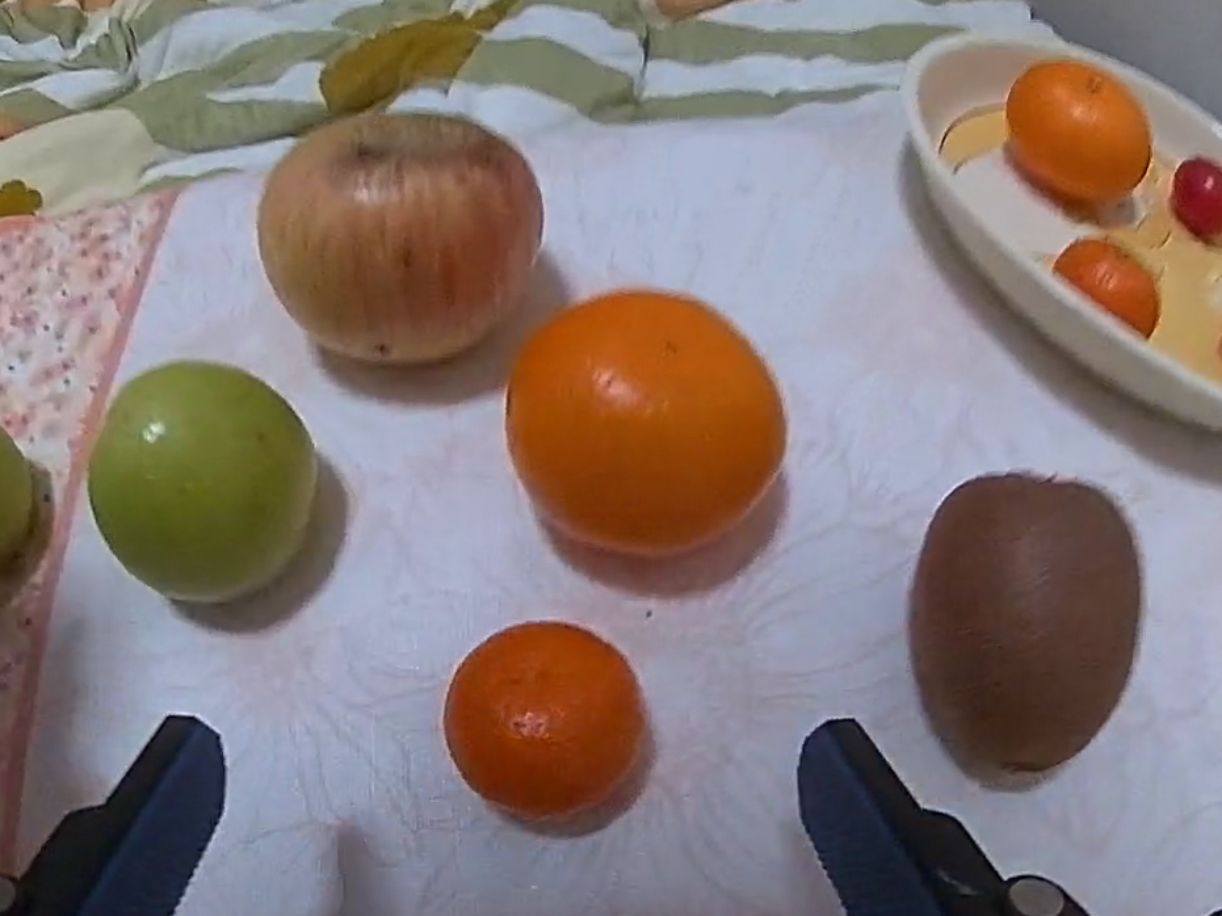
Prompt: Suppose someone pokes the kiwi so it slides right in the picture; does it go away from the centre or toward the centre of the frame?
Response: away from the centre

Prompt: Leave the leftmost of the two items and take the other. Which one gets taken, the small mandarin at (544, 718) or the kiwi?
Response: the kiwi

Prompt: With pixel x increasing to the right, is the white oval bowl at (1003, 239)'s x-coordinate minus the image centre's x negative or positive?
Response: positive

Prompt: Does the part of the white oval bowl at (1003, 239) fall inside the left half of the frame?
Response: no

